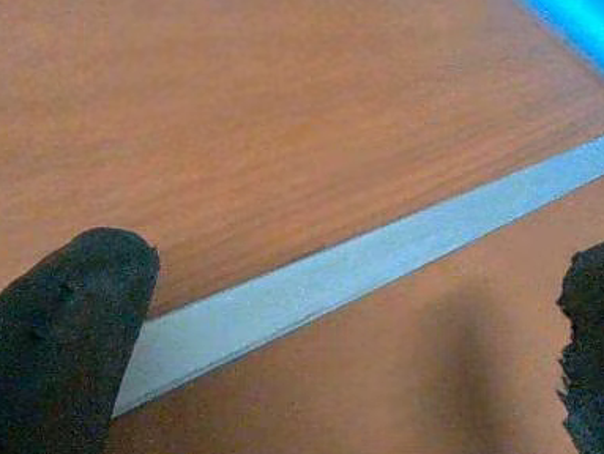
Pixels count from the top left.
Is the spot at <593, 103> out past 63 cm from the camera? nope
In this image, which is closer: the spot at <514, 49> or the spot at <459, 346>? spot at <459, 346>
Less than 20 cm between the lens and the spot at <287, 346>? yep
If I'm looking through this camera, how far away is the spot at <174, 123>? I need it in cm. 16.1
